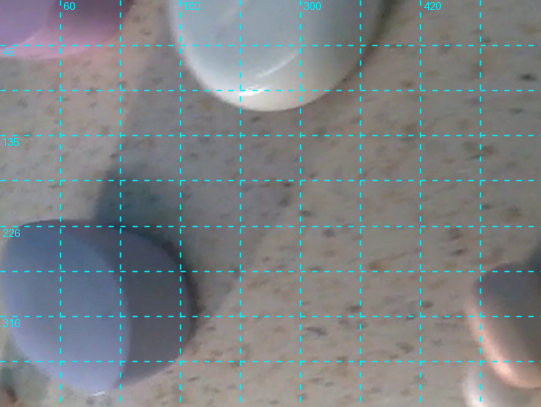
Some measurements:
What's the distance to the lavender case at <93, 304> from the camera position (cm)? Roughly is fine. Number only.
15
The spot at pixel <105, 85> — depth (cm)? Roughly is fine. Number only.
19
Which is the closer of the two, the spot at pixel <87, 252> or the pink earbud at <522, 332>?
pink earbud at <522, 332>
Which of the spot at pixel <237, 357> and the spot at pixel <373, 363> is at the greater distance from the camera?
spot at pixel <237, 357>
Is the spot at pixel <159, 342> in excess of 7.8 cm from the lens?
yep
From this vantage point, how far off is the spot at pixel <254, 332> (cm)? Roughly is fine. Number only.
16
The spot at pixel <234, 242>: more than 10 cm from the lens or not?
yep
